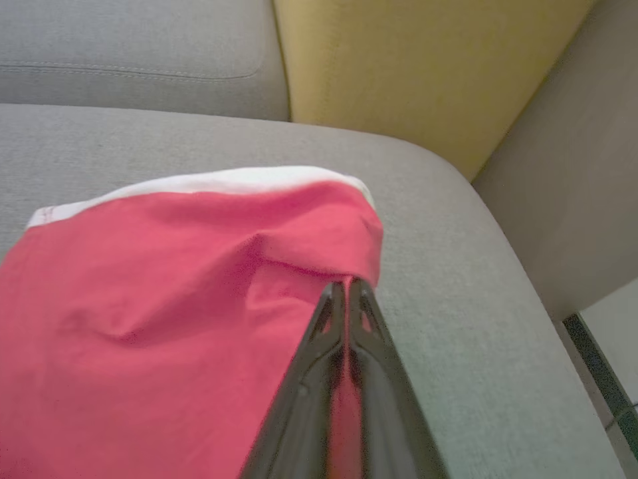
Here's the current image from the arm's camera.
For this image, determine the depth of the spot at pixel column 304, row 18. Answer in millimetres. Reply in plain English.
Looking through the camera, the spot at pixel column 304, row 18 is about 429 millimetres away.
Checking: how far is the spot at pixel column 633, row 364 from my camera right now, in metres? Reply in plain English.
The z-distance from the camera to the spot at pixel column 633, row 364 is 0.526 metres.
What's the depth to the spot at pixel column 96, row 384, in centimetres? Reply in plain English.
The estimated depth of the spot at pixel column 96, row 384 from the camera is 14.2 centimetres.
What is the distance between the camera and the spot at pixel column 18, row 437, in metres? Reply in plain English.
The camera sees the spot at pixel column 18, row 437 at a depth of 0.133 metres.
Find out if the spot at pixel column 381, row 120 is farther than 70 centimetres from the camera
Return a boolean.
false
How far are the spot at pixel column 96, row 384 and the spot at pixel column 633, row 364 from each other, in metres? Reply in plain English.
The vector from the spot at pixel column 96, row 384 to the spot at pixel column 633, row 364 has a length of 0.784 metres.
